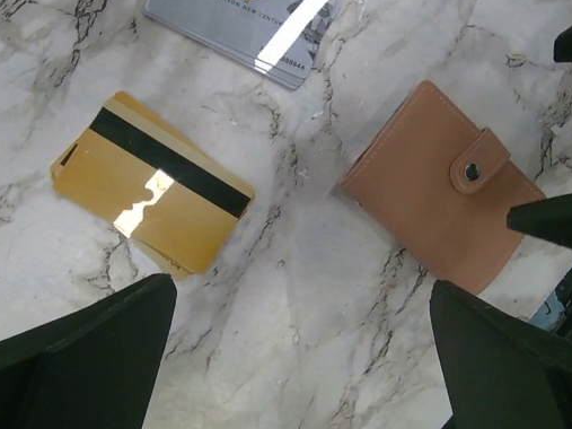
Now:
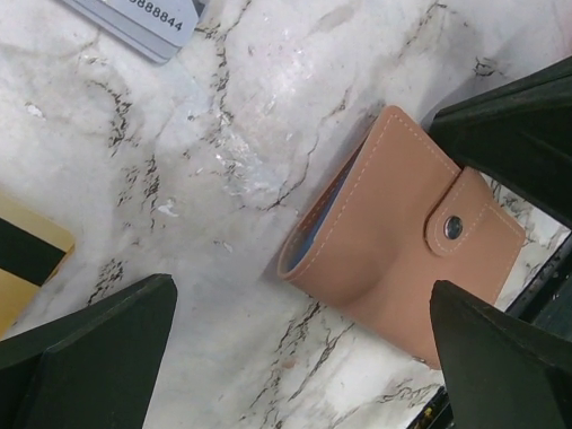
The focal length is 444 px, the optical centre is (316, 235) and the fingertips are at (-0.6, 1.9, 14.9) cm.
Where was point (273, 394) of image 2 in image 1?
[383, 308]
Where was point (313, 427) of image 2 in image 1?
[417, 340]
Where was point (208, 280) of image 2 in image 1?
[330, 219]
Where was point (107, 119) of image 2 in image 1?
[268, 123]
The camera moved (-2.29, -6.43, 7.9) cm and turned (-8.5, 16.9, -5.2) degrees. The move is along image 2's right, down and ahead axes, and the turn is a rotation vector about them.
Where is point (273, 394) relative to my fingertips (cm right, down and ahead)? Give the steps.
In image 1: (383, 308)
Lens distortion: small
With the camera's turn undone = (383, 308) rotated by (8.5, -16.9, 5.2) degrees = (247, 241)
Disparity in y = 241 - 394 = -153 px
Pixels from centre = 241 - 235 = 6 px
Depth = (focal length * move down - pixels from centre * move ahead) / disparity = (444 * (-6.43) - 6 * 7.9) / (-153) = (-2854.92 - 47.4) / (-153) = -2902.32 / (-153) = 19.0 cm
Right of the camera = (x - centre x) * depth / focal length = (273 - 316) * 19.0 / 444 = -1.8 cm
Down from the camera = (y - centre y) * depth / focal length = (394 - 235) * 19.0 / 444 = 6.8 cm
From the fingertips = (right, down, depth) - fingertips = (-1.8, 6.8, 19.0) - (-0.6, 1.9, 14.9) = (-1.2, 4.9, 4.1) cm
Between the fingers? no
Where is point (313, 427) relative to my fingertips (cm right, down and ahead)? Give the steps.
In image 1: (417, 340)
Lens distortion: small
With the camera's turn undone = (417, 340) rotated by (8.5, -16.9, 5.2) degrees = (277, 273)
Disparity in y = 273 - 427 = -154 px
Pixels from centre = 273 - 235 = 38 px
Depth = (focal length * move down - pixels from centre * move ahead) / disparity = (444 * (-6.43) - 38 * 7.9) / (-154) = (-2854.92 - 300.2) / (-154) = -3155.12 / (-154) = 20.5 cm
Right of the camera = (x - centre x) * depth / focal length = (313 - 316) * 20.5 / 444 = -0.1 cm
Down from the camera = (y - centre y) * depth / focal length = (427 - 235) * 20.5 / 444 = 8.9 cm
From the fingertips = (right, down, depth) - fingertips = (-0.1, 8.9, 20.5) - (-0.6, 1.9, 14.9) = (0.5, 7.0, 5.6) cm
Between the fingers? no
